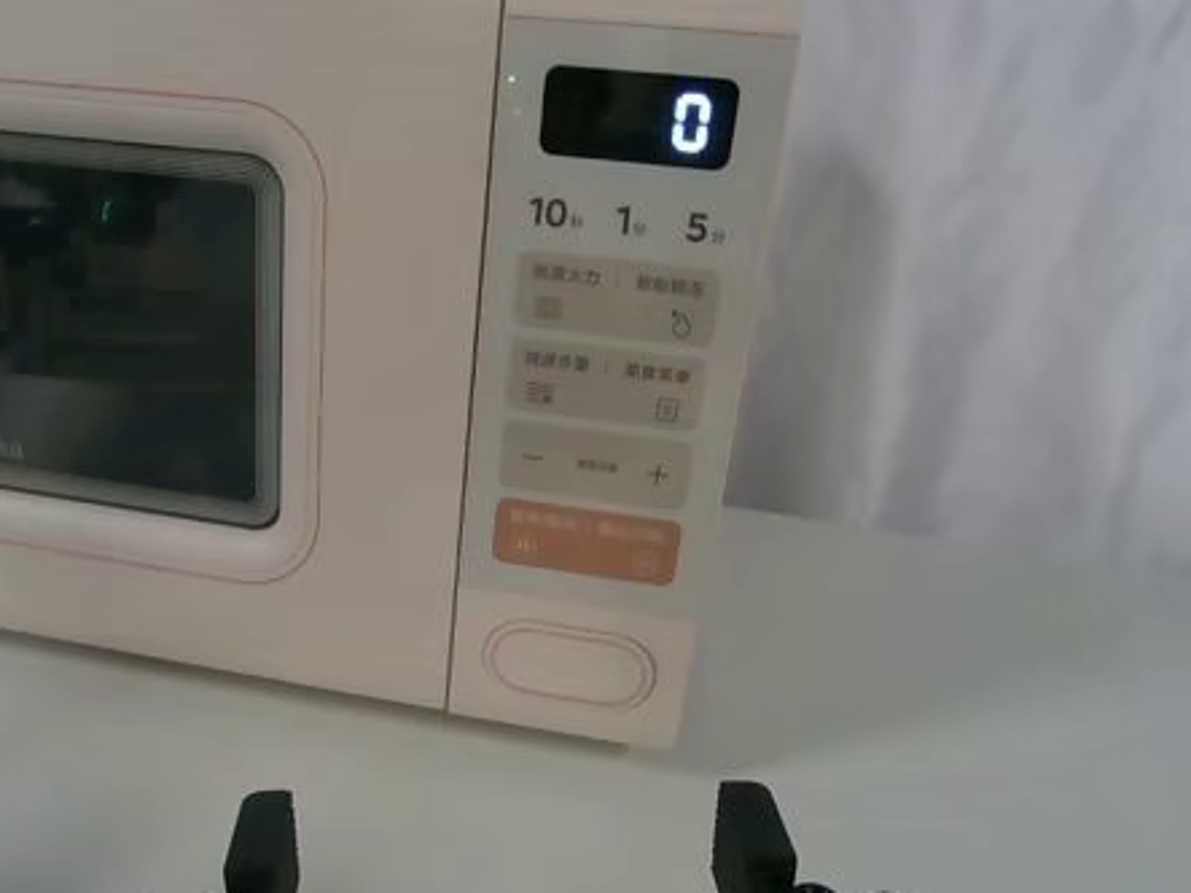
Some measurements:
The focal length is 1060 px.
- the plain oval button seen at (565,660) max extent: 2 in
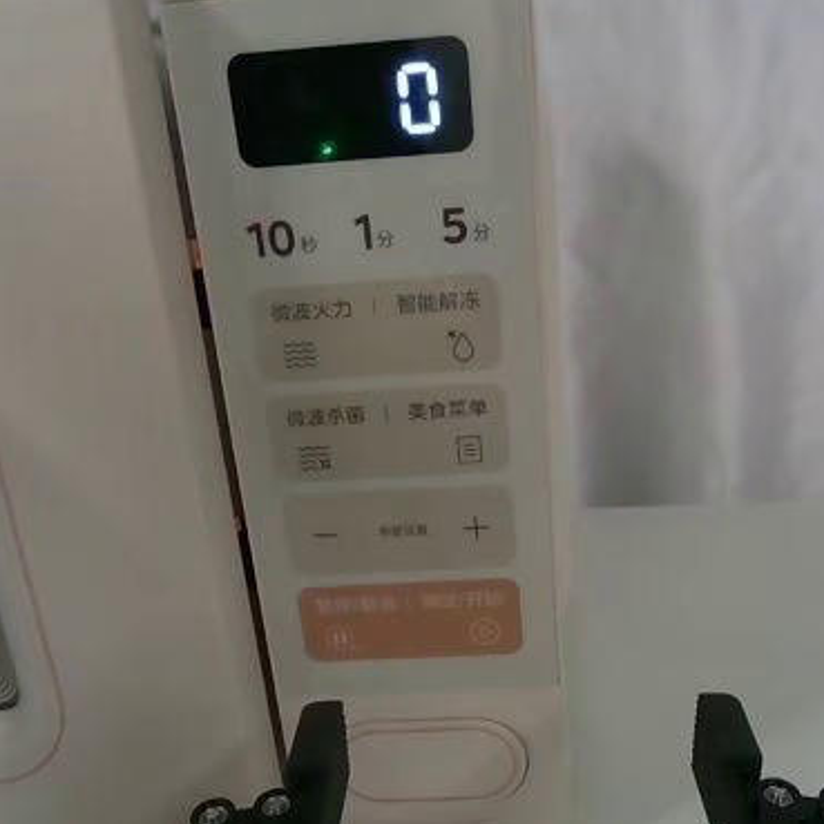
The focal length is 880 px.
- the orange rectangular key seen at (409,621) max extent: 2 in
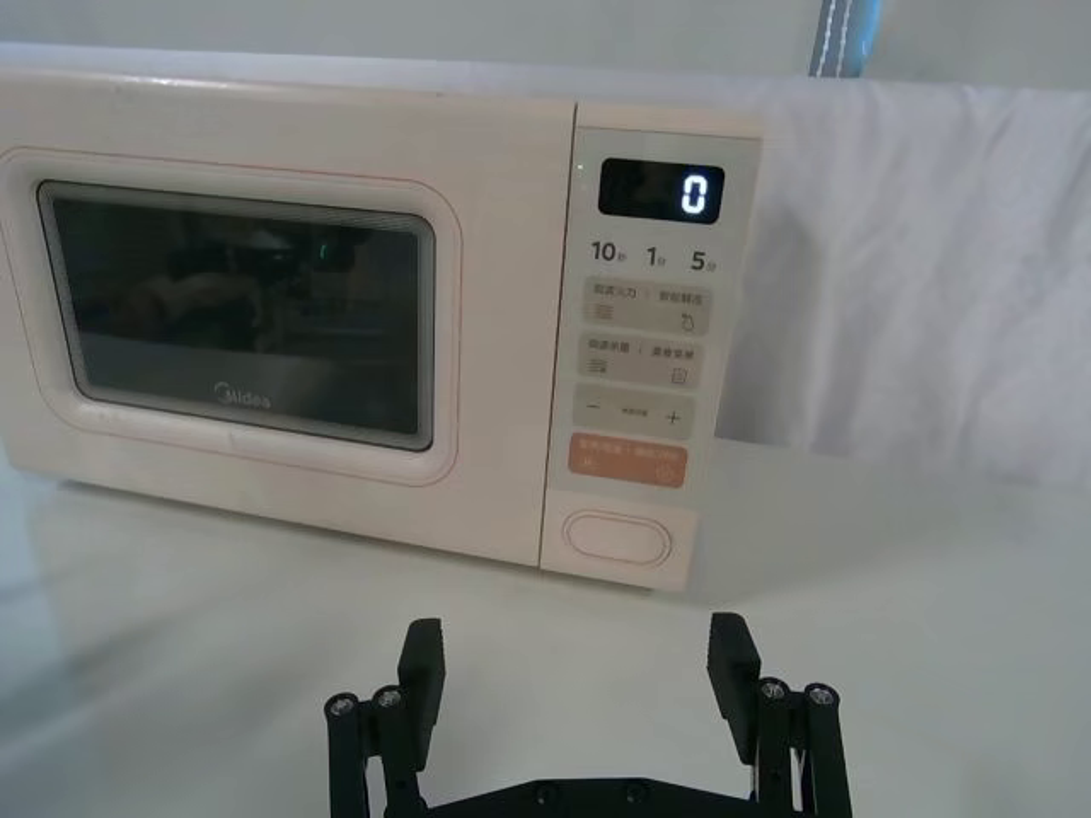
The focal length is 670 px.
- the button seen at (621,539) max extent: 2 in
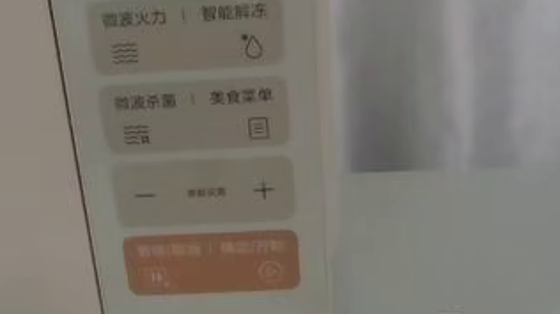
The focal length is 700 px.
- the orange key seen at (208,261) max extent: 2 in
